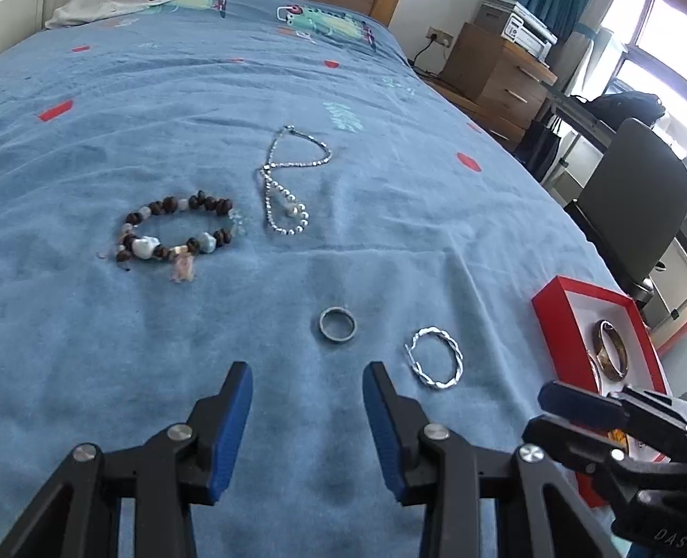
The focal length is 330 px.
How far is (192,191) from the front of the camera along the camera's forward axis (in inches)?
7.87

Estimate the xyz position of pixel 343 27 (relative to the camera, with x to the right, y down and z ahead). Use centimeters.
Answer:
(2.9, -92.9, 95.7)

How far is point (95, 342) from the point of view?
0.122m

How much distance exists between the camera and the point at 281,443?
132 millimetres

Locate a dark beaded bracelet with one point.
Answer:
(175, 236)

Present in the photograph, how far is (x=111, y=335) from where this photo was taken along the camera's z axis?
0.128 m

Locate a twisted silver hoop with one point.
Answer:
(435,357)

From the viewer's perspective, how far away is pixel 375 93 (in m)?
0.531

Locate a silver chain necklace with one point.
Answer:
[269,169]

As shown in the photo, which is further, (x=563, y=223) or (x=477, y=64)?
(x=477, y=64)

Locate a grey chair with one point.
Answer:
(635, 211)

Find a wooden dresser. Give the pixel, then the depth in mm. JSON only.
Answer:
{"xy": [495, 73], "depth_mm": 1307}

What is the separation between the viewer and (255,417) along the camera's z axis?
13.5 centimetres

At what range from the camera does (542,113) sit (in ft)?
4.941

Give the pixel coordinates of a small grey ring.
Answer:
[337,324]

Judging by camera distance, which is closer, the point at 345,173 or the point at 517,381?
the point at 517,381

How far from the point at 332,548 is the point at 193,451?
0.294 ft

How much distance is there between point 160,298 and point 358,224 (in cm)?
14.5

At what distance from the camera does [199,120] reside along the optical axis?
0.262 m

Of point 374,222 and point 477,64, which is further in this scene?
point 477,64

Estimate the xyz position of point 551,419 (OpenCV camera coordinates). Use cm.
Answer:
(9.3, 6.0, 11.4)

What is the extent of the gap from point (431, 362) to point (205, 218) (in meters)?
0.162

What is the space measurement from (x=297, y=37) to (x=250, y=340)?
3.074 feet
